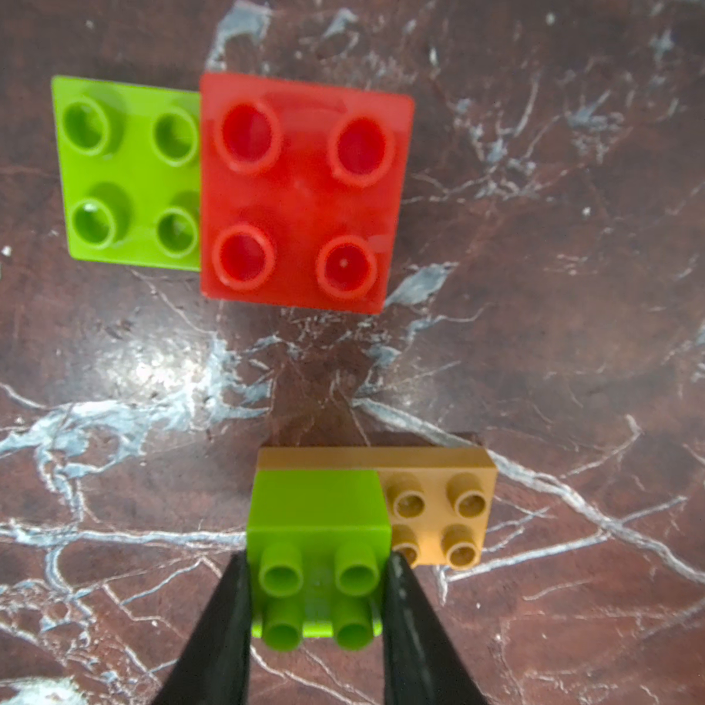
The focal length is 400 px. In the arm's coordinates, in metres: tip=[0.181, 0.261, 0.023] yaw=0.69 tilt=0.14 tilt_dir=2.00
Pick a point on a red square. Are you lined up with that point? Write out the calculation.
Red square: pixel (306, 148)
Spot straight below the gripper: (316, 572)
Offset right in the picture ≈ -0.003 m
Offset up in the picture ≈ 0.086 m
Picture right, in the arm's axes = (cos(yaw), sin(yaw)) = (cos(0.69), sin(0.69)) = (0.771, 0.637)
Picture up, in the arm's axes = (-sin(yaw), cos(yaw)) = (-0.637, 0.771)
Move = offset right * picture right + offset up * picture up = -0.003 * (0.771, 0.637) + 0.086 * (-0.637, 0.771) = (-0.057, 0.064) m
New position = tip + move = (0.181, 0.261) + (-0.057, 0.064) = (0.124, 0.325) m
Distance to move = sqrt((-0.057)^2 + 0.064^2) = 0.086 m
Lined up (within 0.02 m)? 0.086 >= 0.02, so no
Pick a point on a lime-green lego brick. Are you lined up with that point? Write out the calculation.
Lime-green lego brick: pixel (126, 128)
Spot straight below the gripper: (316, 572)
Offset right in the picture ≈ -0.037 m
Offset up in the picture ≈ 0.090 m
Picture right, in the arm's axes = (cos(yaw), sin(yaw)) = (cos(0.69), sin(0.69)) = (0.771, 0.637)
Picture up, in the arm's axes = (-sin(yaw), cos(yaw)) = (-0.637, 0.771)
Move = offset right * picture right + offset up * picture up = -0.037 * (0.771, 0.637) + 0.090 * (-0.637, 0.771) = (-0.086, 0.046) m
New position = tip + move = (0.181, 0.261) + (-0.086, 0.046) = (0.095, 0.307) m
Distance to move = sqrt((-0.086)^2 + 0.046^2) = 0.098 m
Lined up (within 0.02 m)? 0.098 >= 0.02, so no
